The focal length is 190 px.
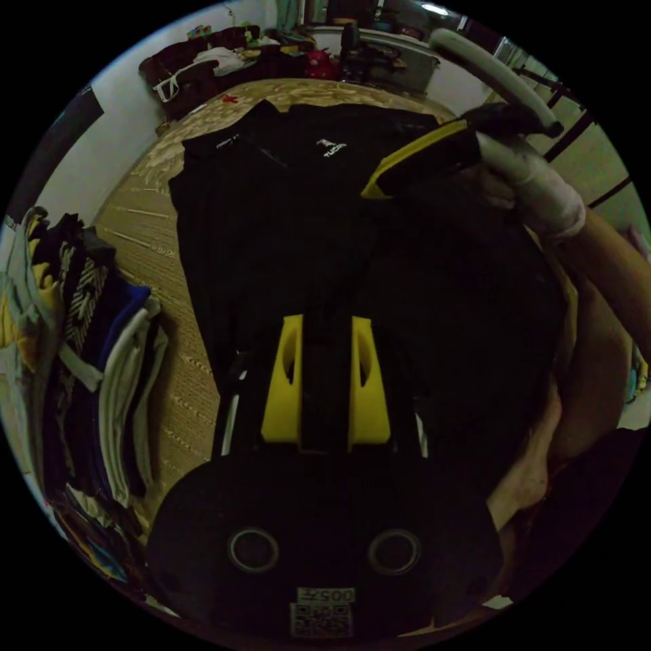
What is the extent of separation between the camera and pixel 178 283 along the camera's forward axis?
22.8 cm

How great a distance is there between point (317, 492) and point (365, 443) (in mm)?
27

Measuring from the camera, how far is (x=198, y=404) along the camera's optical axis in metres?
0.208

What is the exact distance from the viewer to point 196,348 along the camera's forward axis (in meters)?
0.217

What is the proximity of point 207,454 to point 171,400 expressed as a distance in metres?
0.092

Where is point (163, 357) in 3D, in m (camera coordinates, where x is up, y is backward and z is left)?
(-0.035, -0.214, 0.235)

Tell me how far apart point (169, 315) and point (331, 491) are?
30.1 cm

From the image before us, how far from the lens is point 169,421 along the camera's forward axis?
0.665ft

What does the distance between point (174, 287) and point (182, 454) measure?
0.814 feet

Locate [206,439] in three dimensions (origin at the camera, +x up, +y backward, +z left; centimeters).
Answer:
(-14.2, -20.2, 16.1)

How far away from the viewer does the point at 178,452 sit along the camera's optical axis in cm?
19.7

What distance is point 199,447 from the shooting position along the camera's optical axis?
20.0 cm

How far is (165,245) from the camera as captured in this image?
0.237 meters

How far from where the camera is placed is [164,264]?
0.233m

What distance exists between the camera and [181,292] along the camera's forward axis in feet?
0.743

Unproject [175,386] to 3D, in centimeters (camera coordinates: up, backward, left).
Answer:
(-7.5, -20.9, 21.0)
